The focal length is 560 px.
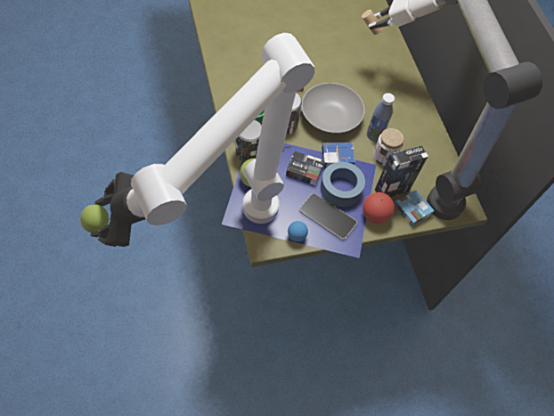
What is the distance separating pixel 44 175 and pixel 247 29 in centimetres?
114.2

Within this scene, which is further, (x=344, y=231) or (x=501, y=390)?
(x=501, y=390)

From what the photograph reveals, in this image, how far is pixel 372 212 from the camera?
1462 mm

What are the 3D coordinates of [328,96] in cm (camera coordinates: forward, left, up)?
(170.8, -15.5, 33.7)

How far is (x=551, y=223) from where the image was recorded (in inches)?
97.07

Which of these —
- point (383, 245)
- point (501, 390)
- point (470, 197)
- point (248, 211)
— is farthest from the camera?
point (383, 245)

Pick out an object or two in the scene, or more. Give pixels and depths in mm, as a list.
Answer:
- can [248, 142]: 1493 mm
- box [305, 167]: 1556 mm
- bottle [380, 118]: 1565 mm

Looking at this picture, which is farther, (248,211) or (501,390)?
(501,390)

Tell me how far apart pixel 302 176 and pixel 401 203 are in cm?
27.8

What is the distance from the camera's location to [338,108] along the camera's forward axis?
1.703 metres

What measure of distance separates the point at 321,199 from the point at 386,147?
228mm

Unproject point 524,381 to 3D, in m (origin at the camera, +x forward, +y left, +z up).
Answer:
(2.101, -0.933, -0.655)

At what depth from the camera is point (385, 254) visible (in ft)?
7.632

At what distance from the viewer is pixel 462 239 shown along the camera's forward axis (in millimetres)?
1865

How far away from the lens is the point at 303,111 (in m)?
1.630

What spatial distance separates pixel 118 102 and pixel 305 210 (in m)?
1.460

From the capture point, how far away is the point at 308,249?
146.1 cm

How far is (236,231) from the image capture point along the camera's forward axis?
7.636 feet
